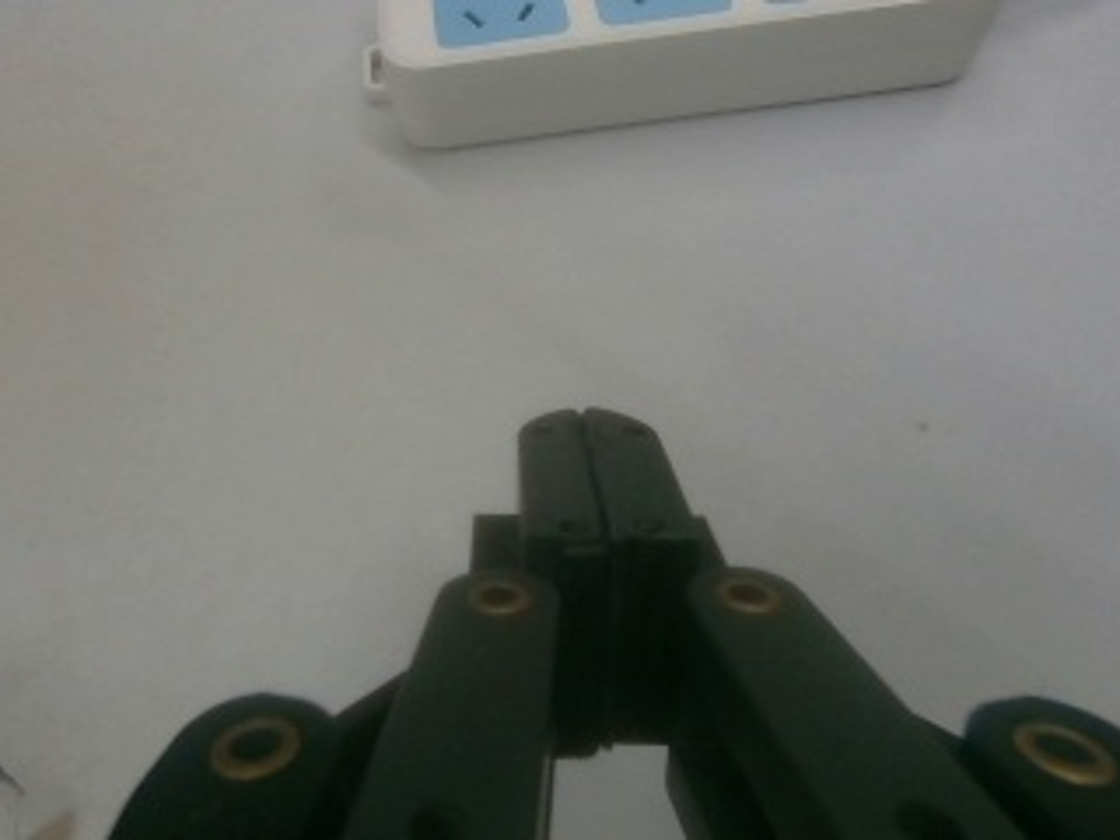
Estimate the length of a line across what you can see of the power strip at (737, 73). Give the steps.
Physical span ~ 17.2 cm
Edges: (365, 73), (960, 73)
Span in pixels = 960 - 365 = 595 px
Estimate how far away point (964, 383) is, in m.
0.17
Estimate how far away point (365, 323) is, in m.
0.19
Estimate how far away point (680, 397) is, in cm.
17.4
